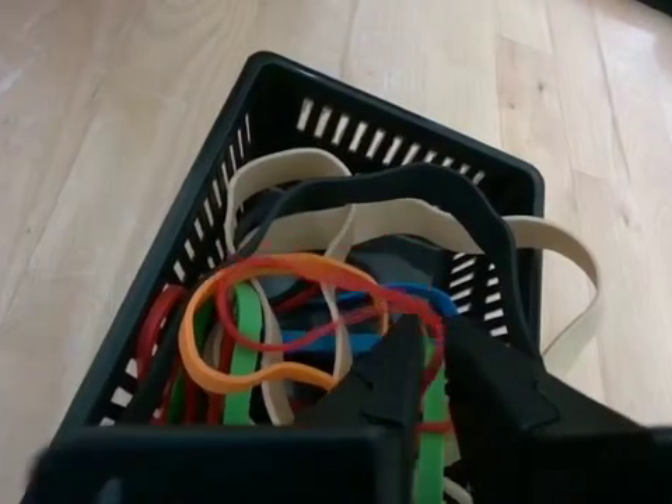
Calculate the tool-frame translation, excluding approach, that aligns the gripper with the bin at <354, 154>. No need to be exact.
Go 2 cm left and 3 cm up.

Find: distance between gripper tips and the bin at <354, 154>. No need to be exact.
That's about 9 cm.

